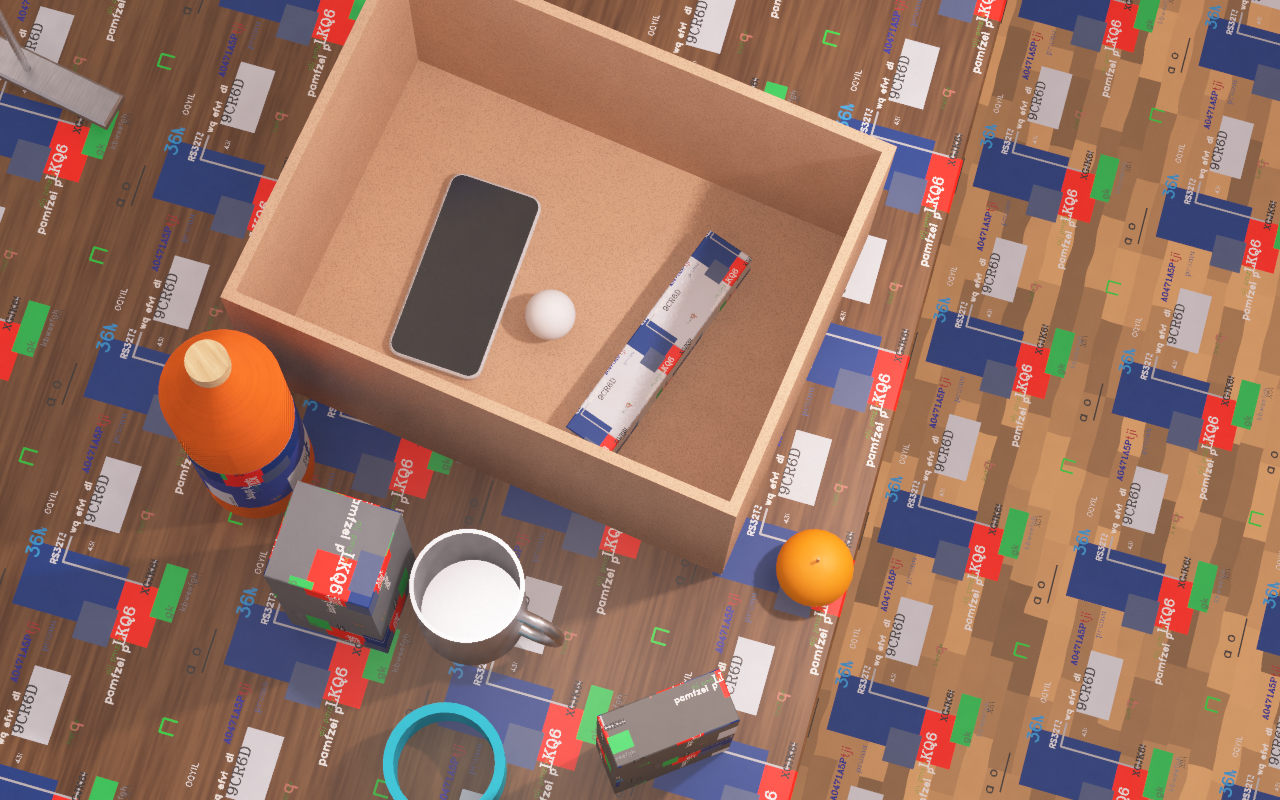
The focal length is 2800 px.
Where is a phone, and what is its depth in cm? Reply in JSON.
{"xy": [465, 276], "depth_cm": 222.3}
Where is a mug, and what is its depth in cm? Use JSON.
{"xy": [474, 599], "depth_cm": 216.7}
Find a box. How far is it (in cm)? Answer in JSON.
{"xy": [661, 344], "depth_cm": 218.5}
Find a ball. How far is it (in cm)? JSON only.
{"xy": [550, 314], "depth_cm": 218.5}
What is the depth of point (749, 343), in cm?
222.2
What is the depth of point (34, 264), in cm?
223.0
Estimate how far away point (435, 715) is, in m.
2.11
